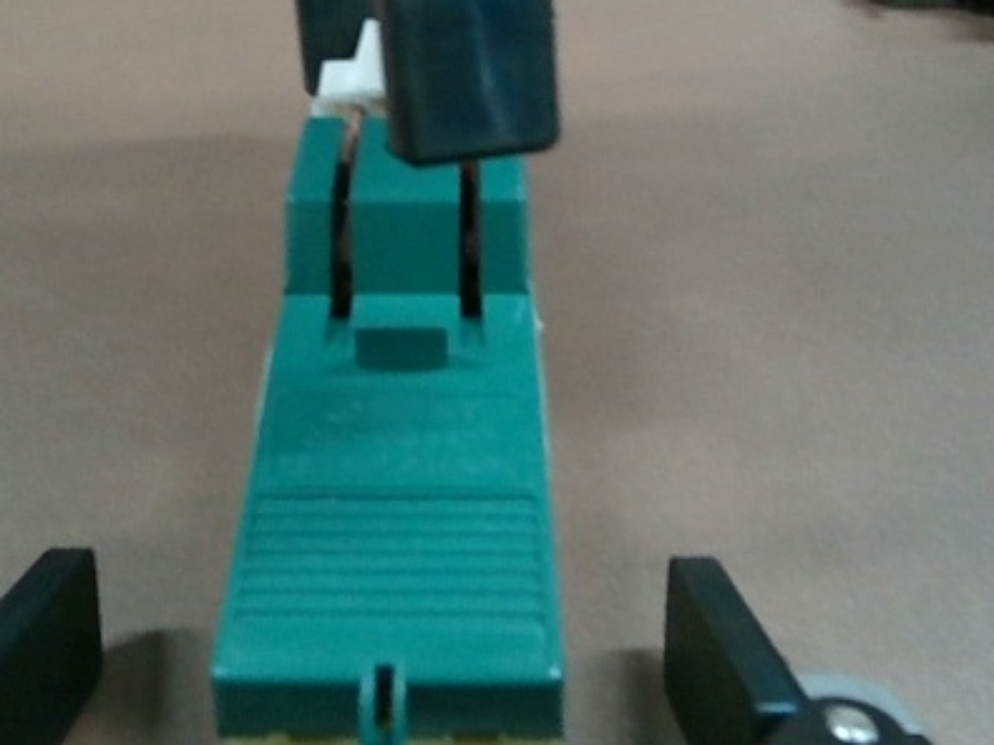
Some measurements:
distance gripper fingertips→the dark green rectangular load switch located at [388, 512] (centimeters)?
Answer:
The gap from the gripper tips to the dark green rectangular load switch located at [388, 512] is around 4.1 centimeters.
